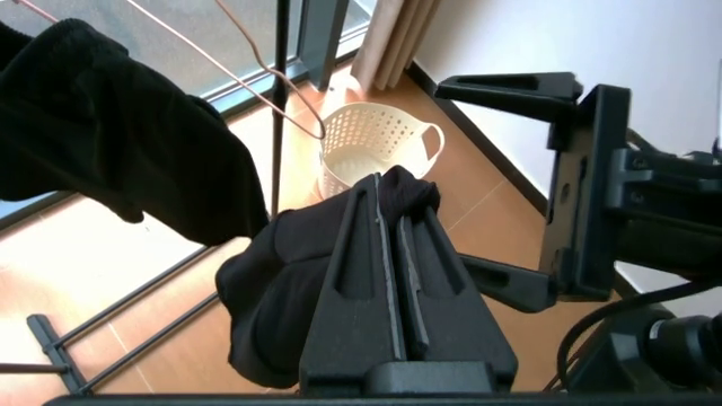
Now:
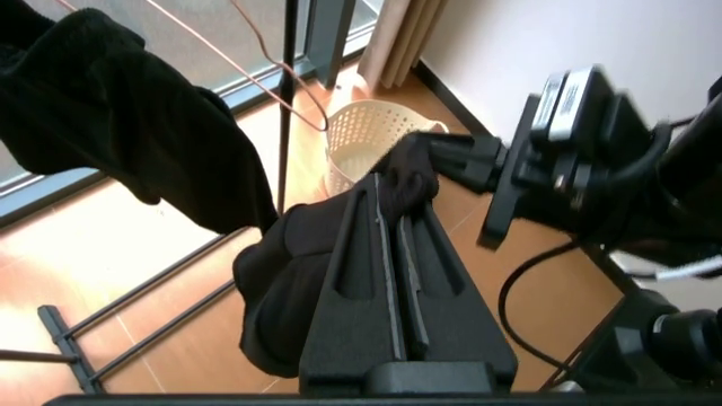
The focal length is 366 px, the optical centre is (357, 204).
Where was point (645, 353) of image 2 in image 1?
[642, 360]
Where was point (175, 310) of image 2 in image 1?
[168, 317]
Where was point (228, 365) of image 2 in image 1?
[222, 374]
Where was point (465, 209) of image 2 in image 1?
[460, 210]
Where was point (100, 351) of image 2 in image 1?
[92, 360]
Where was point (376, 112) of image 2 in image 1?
[369, 114]
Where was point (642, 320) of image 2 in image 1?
[638, 326]
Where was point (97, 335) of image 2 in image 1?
[88, 344]
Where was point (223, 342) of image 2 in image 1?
[218, 349]
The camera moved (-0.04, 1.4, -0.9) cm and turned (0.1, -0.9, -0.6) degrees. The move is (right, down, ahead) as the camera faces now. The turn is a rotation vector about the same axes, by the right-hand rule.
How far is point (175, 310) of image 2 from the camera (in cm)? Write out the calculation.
Match in image 1: (168, 317)
Lens distortion: small
Without the rotation = (168, 317) rotated by (-0.1, 0.9, 0.6) degrees = (174, 315)
Disparity in y = 315 - 310 = 5 px, too small to triangulate
Depth by eye ≈ 126.4 cm
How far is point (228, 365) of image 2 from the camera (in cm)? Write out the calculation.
Match in image 1: (222, 374)
Lens distortion: small
Without the rotation = (222, 374) rotated by (-0.1, 0.9, 0.6) degrees = (227, 372)
Disparity in y = 372 - 365 = 7 px, too small to triangulate
Depth by eye ≈ 121.8 cm
